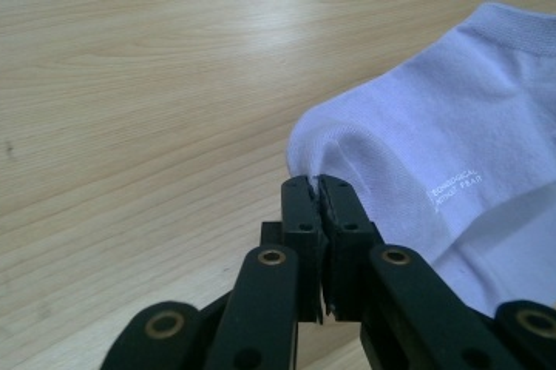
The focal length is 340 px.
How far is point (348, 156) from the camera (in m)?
0.107
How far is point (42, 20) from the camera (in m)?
0.249
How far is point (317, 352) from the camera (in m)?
0.166
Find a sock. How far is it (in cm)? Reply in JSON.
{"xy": [471, 127], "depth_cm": 16.0}
